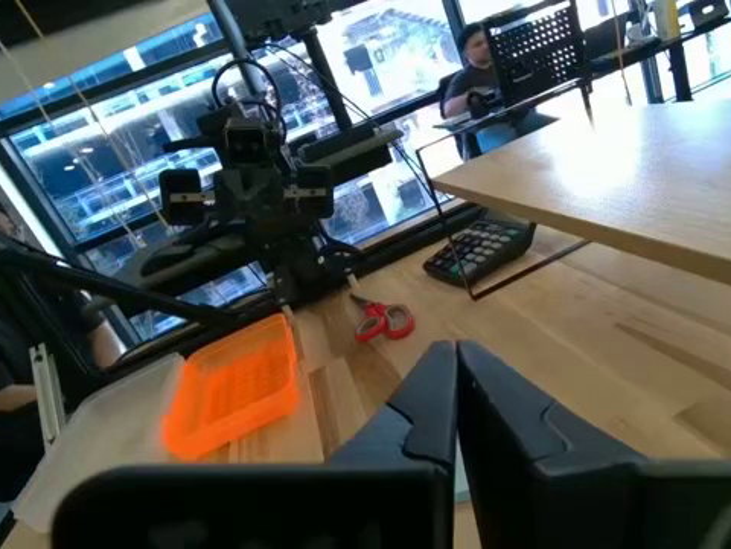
* **camera-to-spot at (616, 35) distance:** 2.450 m
* **straight-line distance the spot at (133, 206) to the spot at (241, 270):** 2.886 m
* **range to the spot at (580, 49):** 2.304 m
* **measured depth of the spot at (54, 333):** 0.714 m
* **more distant: the spot at (241, 270) or the spot at (658, 316):** the spot at (241, 270)
